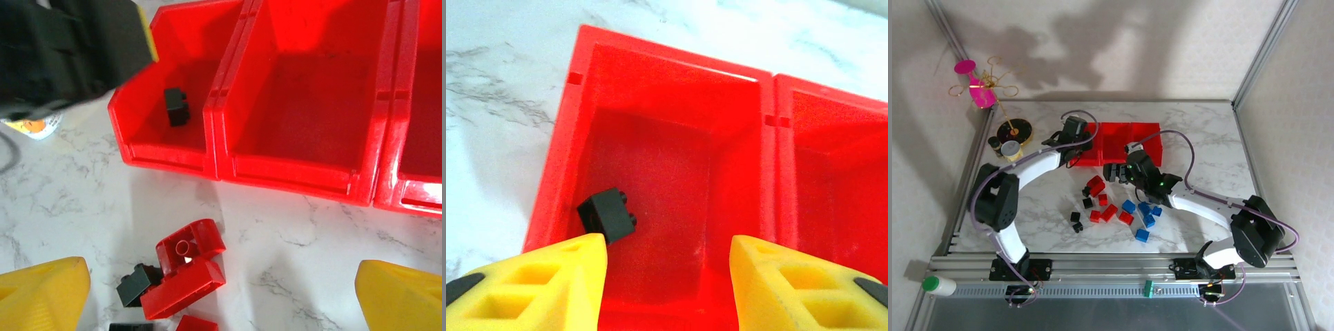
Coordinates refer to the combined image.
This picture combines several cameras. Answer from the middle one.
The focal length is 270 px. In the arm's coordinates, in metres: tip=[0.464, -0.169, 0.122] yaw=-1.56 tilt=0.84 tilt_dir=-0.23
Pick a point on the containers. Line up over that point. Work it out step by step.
Containers: at (560, 159)
Spot straight below the gripper: (630, 246)
Gap right in the image: about -0.045 m
Gap up in the image: about 0.039 m
Image right, in the arm's axes = (cos(yaw), sin(yaw)) = (cos(-1.56), sin(-1.56)) = (0.011, -1.000)
Image up, in the arm's axes = (-sin(yaw), cos(yaw)) = (1.000, 0.011)
Move = gap right * image right + gap up * image up = -0.045 * (0.011, -1.000) + 0.039 * (1.000, 0.011) = (0.039, 0.045) m
New position = tip + move = (0.464, -0.169) + (0.039, 0.045) = (0.503, -0.124) m
Distance to move = sqrt(0.039^2 + 0.045^2) = 0.060 m
Lined up before the move (within 0.02 m)? 0.060 >= 0.02, so no
